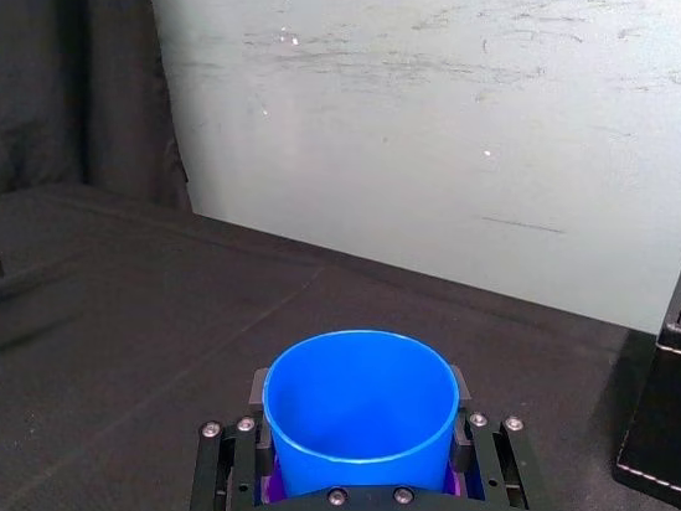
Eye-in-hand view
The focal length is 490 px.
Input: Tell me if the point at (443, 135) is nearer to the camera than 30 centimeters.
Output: No
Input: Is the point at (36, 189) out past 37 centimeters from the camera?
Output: Yes
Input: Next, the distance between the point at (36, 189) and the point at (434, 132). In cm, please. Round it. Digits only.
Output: 62
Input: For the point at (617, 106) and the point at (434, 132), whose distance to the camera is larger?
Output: point at (434, 132)
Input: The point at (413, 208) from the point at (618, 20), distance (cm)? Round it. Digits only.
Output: 33
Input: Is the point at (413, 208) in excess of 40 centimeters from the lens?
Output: Yes
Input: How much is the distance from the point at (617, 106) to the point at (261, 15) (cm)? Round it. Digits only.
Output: 53
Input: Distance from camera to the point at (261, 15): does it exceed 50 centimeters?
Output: Yes
